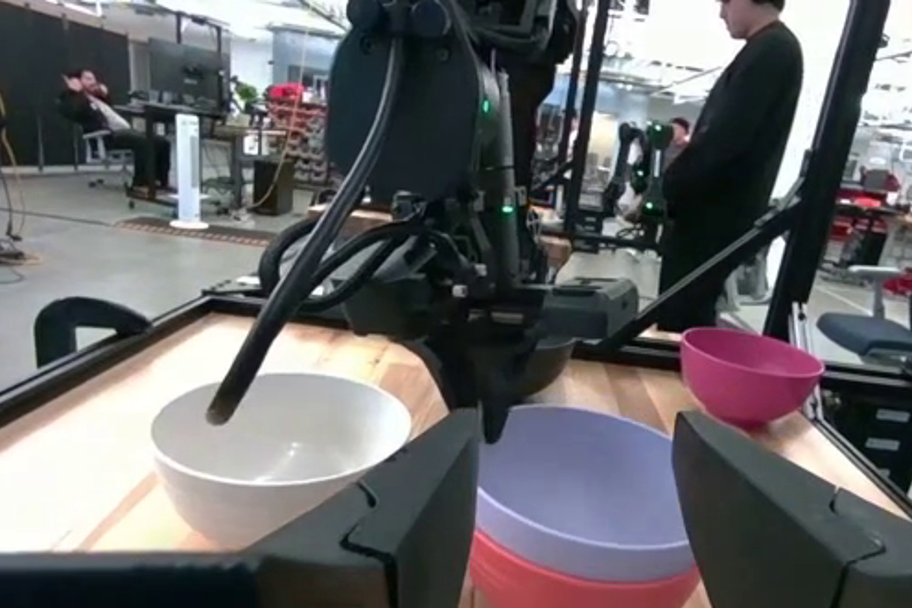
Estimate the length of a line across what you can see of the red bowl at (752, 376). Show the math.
Actual size ~ 13.1 cm
Opposite edges: (681, 357), (805, 399)
Size in pixels = sqrt((805 - 681)**2 + (399 - 357)**2) = 131 px
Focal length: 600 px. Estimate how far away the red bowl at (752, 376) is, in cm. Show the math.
Depth = focal length * actual size / size in pixels = 600 * 13.1 / 131 = 60.0 cm
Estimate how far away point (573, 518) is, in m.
0.39
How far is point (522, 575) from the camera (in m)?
0.26
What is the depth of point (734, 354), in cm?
71.5
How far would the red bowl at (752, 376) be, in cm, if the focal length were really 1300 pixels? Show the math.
Depth = focal length * actual size / size in pixels = 1300 * 13.1 / 131 = 130.0 cm
